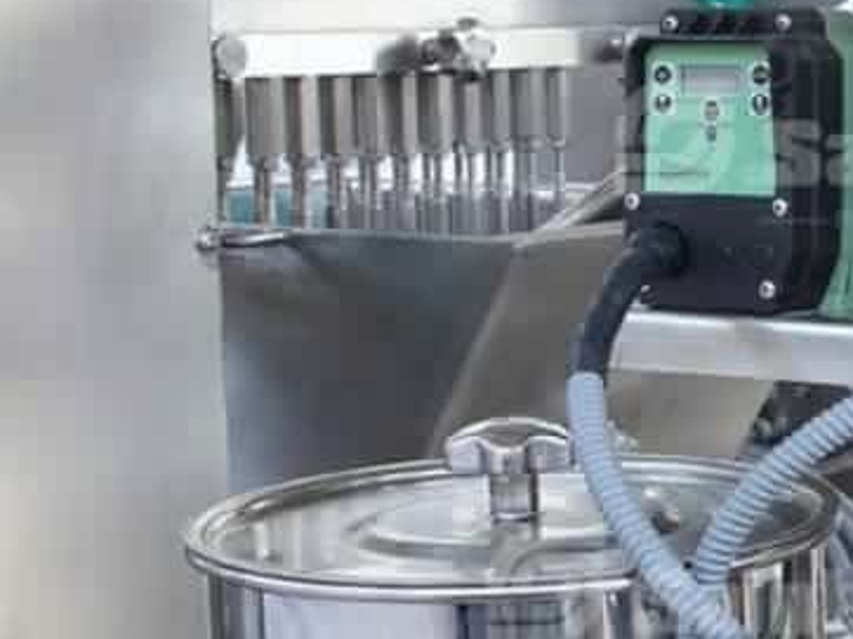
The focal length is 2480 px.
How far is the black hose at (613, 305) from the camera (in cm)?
107.8
